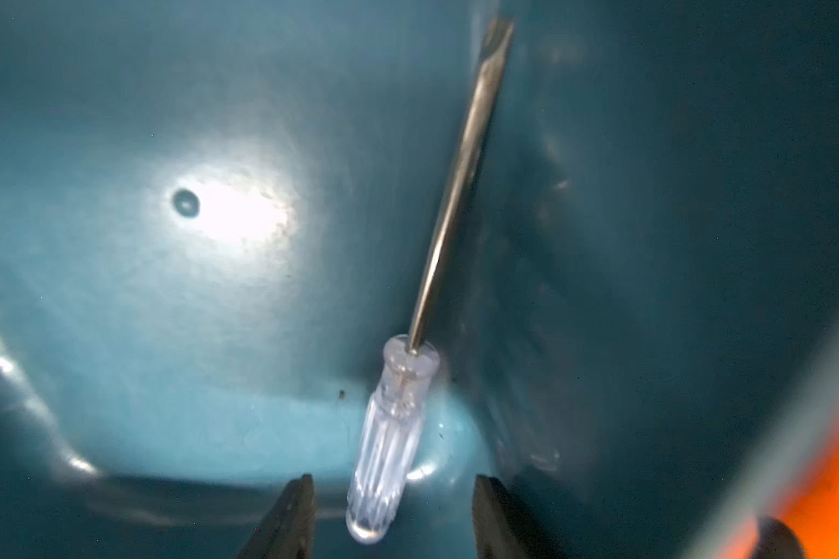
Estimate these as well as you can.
### How big is the gap between the gripper tips and the screwdriver at (x=392, y=437)?
16 mm

